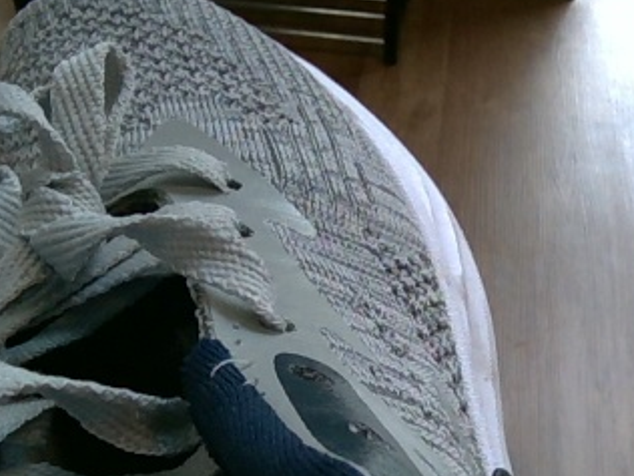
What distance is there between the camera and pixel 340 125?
6.27 inches

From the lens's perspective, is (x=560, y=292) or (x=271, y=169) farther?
(x=560, y=292)

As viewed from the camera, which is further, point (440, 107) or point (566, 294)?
point (440, 107)

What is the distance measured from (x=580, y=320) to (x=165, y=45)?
64.8cm

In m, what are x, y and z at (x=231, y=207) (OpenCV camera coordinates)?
(-0.013, -0.004, 0.126)

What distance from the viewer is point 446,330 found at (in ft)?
0.397

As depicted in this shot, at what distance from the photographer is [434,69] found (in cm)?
109.8

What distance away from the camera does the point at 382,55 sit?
1128 millimetres

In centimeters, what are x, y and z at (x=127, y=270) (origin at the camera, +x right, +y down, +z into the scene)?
(-2.7, 0.5, 11.9)

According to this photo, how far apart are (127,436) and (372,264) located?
0.045 metres

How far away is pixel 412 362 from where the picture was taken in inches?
4.17

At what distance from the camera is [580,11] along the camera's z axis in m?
1.253

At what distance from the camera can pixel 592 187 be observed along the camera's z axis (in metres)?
0.901

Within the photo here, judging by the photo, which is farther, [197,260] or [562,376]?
[562,376]

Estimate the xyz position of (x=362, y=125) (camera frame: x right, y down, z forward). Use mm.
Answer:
(9, -22, 164)

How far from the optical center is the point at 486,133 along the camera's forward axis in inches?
38.62

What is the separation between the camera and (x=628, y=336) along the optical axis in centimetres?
72.9

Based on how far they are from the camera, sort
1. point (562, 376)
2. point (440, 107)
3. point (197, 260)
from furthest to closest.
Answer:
point (440, 107)
point (562, 376)
point (197, 260)

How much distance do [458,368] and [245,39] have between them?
0.317ft

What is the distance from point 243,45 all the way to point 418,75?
3.083 feet

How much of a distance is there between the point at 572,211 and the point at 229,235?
815 millimetres

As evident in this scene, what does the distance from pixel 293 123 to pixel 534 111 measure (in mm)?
925

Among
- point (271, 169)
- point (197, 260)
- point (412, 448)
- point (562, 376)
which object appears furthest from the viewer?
point (562, 376)
